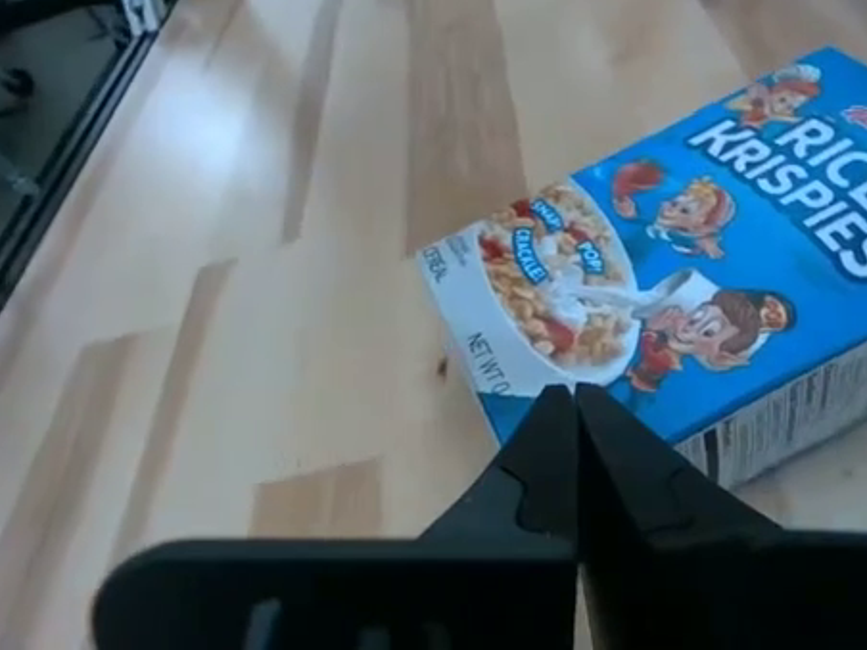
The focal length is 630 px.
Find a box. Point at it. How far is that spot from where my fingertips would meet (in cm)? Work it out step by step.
Where the fingertips would meet: at (564, 414), depth ≈ 10.9 cm
Box: at (802, 250), depth ≈ 11.3 cm
Ahead = object depth - fingertip depth = 11.3 - 10.9 = 0.4 cm
Right of the fingertips ≈ 4.4 cm
Down from the fingertips ≈ -2.9 cm
Straight-line distance = √(ahead² + right² + down²) = √(0.4² + 4.4² + (-2.9)²) = 5.3 cm
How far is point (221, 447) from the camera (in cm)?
17.3
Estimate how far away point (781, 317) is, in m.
0.11
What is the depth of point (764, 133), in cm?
13.0
